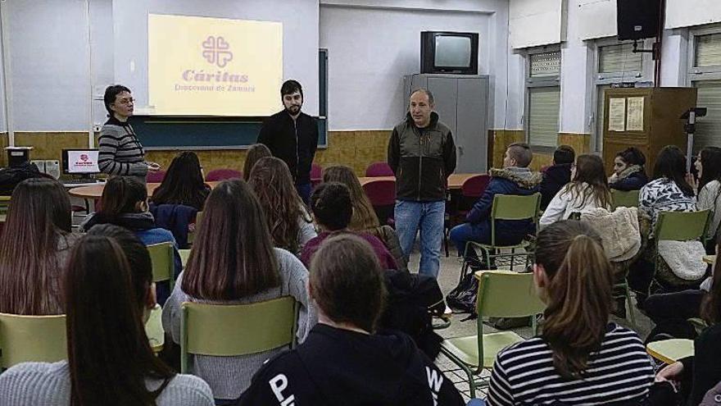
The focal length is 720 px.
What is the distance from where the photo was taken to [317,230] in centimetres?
345

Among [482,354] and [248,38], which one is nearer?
[482,354]

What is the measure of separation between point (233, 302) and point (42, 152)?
6901 mm

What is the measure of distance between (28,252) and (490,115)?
27.9 ft

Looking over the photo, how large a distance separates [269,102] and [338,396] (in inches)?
298

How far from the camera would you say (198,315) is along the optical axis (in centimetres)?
236

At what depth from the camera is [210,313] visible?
2.35 meters

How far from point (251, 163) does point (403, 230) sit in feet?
4.44

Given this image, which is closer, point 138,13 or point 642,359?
point 642,359

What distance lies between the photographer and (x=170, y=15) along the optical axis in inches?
321

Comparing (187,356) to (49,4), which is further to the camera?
(49,4)

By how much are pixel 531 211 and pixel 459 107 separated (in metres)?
4.31

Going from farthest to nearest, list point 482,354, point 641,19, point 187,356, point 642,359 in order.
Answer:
point 641,19
point 482,354
point 187,356
point 642,359

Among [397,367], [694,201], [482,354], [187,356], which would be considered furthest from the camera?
[694,201]

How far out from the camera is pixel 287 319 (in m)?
2.49

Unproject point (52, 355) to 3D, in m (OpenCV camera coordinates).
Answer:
(-0.95, 0.47, 2.22)

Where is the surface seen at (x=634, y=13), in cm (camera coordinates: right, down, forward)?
(281, -194, 737)

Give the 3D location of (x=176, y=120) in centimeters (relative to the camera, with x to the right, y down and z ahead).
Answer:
(-214, -95, 838)

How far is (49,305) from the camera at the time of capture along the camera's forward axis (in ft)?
7.79

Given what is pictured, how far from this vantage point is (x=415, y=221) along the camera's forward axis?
5027mm

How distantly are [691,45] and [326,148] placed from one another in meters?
4.45

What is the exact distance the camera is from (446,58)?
9422 mm

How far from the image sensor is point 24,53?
823cm
